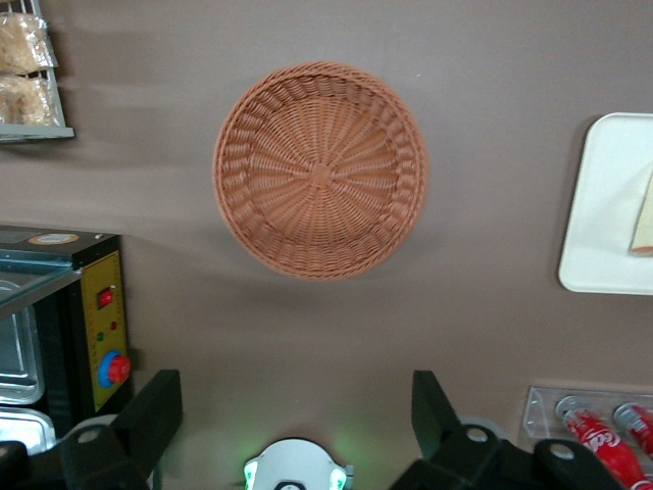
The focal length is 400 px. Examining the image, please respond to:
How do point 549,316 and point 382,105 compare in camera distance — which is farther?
point 549,316

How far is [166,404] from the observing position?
0.14 metres

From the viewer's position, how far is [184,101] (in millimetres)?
575

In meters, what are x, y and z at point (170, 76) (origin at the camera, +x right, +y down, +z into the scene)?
(-0.228, -0.251, 0.566)

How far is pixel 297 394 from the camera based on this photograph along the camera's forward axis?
0.70 m

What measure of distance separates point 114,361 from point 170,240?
210mm

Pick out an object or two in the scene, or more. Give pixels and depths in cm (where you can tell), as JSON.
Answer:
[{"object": "tray", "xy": [607, 204], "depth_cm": 58.5}, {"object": "sandwich", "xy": [643, 219]}, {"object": "basket", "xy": [318, 170], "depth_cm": 58.1}]

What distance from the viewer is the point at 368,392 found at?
0.69m

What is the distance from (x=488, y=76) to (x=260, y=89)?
31.5cm

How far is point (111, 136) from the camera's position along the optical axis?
59.2 centimetres

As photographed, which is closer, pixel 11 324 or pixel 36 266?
pixel 36 266

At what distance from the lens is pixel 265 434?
0.72 m

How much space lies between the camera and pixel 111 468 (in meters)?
0.09

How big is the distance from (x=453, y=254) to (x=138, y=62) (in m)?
0.55

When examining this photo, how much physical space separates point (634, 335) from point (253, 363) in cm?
63.3

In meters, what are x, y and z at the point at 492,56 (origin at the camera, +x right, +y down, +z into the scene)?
(0.225, -0.267, 0.542)

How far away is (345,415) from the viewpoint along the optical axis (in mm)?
706

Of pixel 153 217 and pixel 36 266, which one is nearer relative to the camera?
pixel 36 266
